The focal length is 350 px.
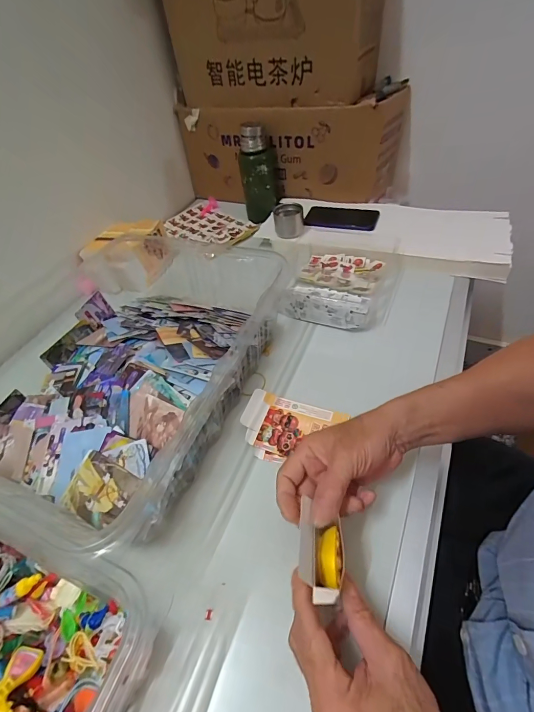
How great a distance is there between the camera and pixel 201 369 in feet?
1.476

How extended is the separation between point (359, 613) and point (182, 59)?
3.505 feet

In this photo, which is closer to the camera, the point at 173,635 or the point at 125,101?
the point at 173,635

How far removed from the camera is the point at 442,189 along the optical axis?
1.173 metres

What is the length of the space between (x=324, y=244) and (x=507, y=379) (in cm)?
47.5

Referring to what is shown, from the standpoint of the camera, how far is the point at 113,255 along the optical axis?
72.1cm

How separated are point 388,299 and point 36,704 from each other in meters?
0.677

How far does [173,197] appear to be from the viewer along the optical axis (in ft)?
3.381

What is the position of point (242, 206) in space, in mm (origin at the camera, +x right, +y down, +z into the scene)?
(-72, -433, 1004)

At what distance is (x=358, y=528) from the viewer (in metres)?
0.381

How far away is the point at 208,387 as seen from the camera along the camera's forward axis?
0.431 metres

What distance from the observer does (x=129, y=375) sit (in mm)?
454

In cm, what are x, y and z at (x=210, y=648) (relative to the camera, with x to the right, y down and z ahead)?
(-5.4, 28.3, 33.6)

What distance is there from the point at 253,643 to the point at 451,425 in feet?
0.955

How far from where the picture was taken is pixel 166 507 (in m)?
0.384

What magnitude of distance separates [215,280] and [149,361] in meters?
0.210

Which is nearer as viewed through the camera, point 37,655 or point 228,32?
point 37,655

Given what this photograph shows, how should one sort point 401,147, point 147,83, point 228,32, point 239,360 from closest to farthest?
point 239,360, point 228,32, point 147,83, point 401,147

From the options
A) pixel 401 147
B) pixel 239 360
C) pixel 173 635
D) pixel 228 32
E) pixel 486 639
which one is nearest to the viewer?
pixel 486 639

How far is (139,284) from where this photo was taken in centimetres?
74.1

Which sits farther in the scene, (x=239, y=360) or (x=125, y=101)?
(x=125, y=101)

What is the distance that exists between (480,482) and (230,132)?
918 millimetres

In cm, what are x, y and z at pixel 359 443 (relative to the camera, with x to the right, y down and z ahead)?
(8.6, 8.1, 32.2)
